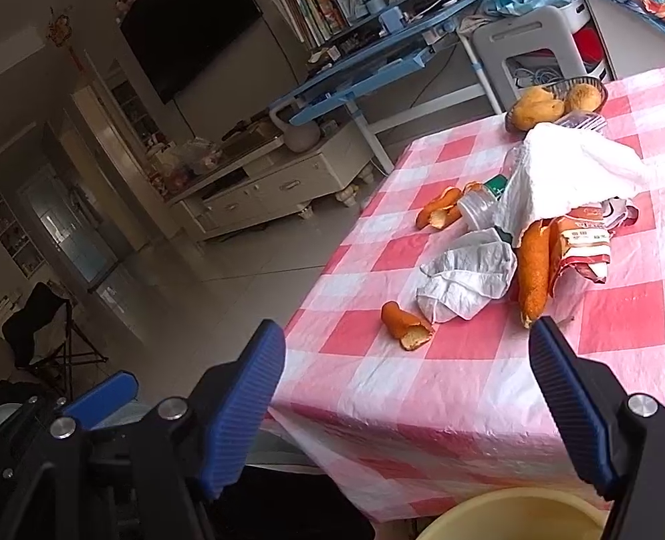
the white bag at (572, 168) or the surface at (269, 63) nearer camera = white bag at (572, 168)
camera range to the dark dish at (601, 95) (cm) = 38
measured depth of the long orange peel at (530, 273) (cm) = 24
depth at the orange snack packet at (585, 244) (cm) = 23
